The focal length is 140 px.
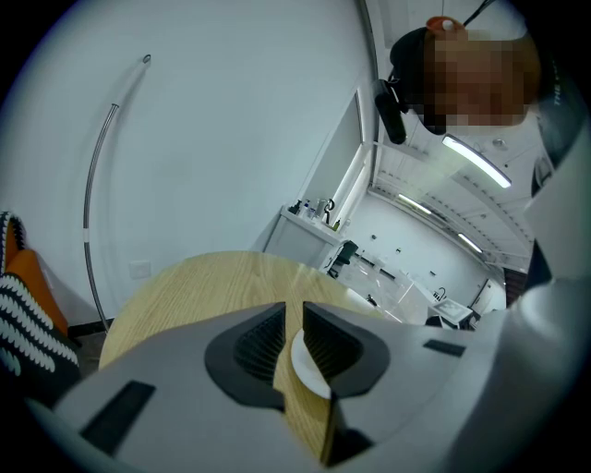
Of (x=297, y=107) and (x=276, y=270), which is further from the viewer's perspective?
(x=297, y=107)

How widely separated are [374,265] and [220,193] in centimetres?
531.5

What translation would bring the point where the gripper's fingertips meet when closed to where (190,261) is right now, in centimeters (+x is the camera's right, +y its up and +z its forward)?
(-22.8, -0.1, 14.1)

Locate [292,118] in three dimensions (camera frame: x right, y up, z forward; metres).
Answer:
(-0.018, 0.681, 0.664)

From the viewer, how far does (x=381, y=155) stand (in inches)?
113.13

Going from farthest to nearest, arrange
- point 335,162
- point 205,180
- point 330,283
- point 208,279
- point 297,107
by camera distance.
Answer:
point 335,162 → point 297,107 → point 205,180 → point 330,283 → point 208,279

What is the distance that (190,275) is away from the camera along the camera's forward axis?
0.723ft

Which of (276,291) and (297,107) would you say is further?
(297,107)

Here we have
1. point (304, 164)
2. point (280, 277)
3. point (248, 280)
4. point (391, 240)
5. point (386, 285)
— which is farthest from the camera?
point (391, 240)

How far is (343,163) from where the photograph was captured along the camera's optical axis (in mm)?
2096

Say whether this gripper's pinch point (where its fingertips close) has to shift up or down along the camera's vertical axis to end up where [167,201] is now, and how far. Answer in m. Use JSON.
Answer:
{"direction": "up", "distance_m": 0.183}

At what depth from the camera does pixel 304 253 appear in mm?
1003

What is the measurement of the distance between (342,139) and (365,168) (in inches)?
80.56

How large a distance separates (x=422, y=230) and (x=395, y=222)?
1066 mm

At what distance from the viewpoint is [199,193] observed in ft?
1.650

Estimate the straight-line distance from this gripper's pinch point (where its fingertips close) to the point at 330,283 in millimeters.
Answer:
365

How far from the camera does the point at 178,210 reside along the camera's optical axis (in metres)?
0.461

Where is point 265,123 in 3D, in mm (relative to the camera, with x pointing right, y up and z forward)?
(-146, 553, 563)

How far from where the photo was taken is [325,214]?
7.514 ft

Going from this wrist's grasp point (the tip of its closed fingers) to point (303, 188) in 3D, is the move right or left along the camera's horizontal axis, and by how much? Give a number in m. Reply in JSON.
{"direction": "right", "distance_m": 0.062}

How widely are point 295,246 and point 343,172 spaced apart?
196.7 centimetres

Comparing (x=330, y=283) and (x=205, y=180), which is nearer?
(x=330, y=283)

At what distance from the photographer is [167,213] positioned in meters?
0.426

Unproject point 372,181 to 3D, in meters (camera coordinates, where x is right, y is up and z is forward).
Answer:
(2.595, 1.842, 4.151)

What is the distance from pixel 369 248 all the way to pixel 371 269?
763mm

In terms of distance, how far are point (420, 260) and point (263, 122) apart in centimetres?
593.1

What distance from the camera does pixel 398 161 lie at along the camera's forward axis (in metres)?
2.662
